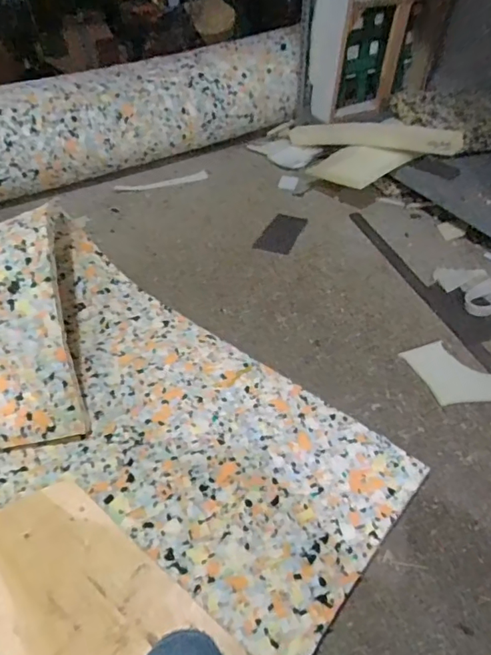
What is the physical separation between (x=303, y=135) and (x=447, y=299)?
80.9 cm

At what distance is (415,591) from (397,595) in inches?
1.29

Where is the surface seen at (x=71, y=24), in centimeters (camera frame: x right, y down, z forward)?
(-71.5, -124.7, 203.7)

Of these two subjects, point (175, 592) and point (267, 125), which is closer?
point (175, 592)

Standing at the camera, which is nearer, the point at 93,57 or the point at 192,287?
the point at 192,287

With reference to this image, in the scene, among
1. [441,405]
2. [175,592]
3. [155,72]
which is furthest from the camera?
[155,72]

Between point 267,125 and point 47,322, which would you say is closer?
point 47,322

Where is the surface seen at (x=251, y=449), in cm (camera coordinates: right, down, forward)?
(1.0, 22.4, 90.5)

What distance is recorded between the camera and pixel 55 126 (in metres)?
1.428

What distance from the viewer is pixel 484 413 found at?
99.9cm

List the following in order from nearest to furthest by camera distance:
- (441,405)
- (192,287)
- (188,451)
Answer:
(188,451) → (441,405) → (192,287)

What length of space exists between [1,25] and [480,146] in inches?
75.28

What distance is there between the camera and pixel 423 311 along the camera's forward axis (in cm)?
119.9

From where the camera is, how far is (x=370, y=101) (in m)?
1.731

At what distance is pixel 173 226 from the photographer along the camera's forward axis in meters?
1.473

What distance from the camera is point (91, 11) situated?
6.562 ft

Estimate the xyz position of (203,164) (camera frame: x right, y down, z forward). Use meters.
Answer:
(-0.145, -0.566, 1.720)

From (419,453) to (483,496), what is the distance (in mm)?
126

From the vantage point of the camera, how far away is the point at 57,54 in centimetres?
211.3

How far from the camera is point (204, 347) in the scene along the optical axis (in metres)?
1.068

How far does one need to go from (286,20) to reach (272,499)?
2383mm

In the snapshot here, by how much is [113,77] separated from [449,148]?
40.51 inches

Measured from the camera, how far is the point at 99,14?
6.596ft
